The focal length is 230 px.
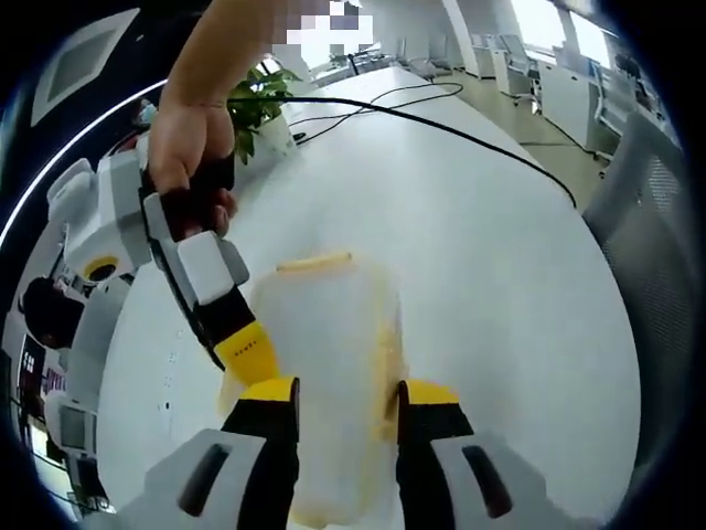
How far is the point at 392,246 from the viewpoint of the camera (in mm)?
246

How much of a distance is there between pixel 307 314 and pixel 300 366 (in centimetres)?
5.5

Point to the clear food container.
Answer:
(332, 364)

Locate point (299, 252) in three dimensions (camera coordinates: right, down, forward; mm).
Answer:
(-65, -27, 295)

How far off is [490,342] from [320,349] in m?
0.150

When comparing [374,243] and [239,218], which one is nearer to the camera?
[374,243]

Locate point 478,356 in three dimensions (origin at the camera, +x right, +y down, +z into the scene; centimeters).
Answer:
(10.0, 6.4, 15.5)

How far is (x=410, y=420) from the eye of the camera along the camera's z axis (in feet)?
0.227

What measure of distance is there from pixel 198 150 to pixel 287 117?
104.8cm

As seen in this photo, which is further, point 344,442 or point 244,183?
point 244,183

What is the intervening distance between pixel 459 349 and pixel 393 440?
0.289 feet

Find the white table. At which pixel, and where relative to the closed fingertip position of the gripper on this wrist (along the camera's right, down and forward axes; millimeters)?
(496, 254), offset (145, -69, 69)

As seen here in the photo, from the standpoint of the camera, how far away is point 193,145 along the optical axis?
0.096 m

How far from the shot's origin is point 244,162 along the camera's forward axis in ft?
1.481

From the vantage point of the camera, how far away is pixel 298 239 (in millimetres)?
311

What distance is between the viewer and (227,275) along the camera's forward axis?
0.330ft

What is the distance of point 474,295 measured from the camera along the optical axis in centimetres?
18.3

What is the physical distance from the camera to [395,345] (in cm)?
18.7

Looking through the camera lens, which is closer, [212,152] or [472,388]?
[212,152]
